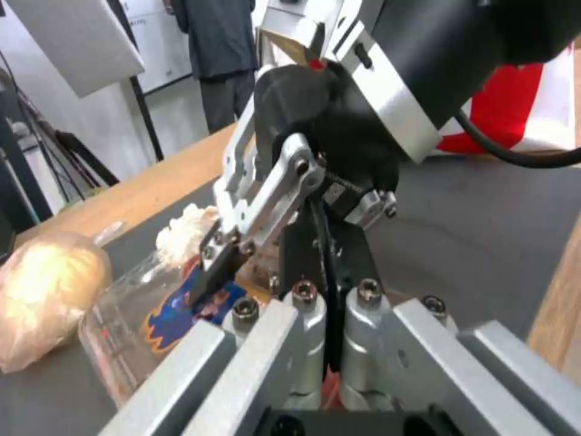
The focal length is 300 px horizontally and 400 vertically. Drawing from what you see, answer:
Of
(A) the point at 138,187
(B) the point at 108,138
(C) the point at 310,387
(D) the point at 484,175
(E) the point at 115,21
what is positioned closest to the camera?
(C) the point at 310,387

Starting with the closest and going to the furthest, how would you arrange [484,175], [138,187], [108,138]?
[484,175] < [138,187] < [108,138]

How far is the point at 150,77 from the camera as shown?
2.63m

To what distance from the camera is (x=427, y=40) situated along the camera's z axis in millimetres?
106

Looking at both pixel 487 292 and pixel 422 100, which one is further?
pixel 487 292

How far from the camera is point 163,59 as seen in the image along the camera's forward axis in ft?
8.79

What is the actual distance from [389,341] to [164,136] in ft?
10.32

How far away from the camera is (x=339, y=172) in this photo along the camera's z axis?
136 mm

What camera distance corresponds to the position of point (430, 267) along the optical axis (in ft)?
0.64

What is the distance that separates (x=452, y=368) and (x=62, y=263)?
277 mm

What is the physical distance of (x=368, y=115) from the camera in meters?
0.12

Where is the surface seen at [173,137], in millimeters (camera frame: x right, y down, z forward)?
(-1168, -612, 2955)

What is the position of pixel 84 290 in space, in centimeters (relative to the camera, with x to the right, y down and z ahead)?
(-16.6, 4.4, 23.5)

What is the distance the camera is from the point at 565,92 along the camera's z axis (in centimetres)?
22.1

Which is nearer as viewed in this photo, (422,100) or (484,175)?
(422,100)

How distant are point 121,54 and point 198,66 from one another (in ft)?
1.62

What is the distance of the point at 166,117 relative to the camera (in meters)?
2.88

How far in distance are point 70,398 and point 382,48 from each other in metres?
0.24

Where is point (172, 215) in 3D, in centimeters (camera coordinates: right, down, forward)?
(-15.1, -0.3, 37.5)

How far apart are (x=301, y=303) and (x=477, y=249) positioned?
0.16 meters

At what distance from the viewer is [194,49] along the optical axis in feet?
5.99
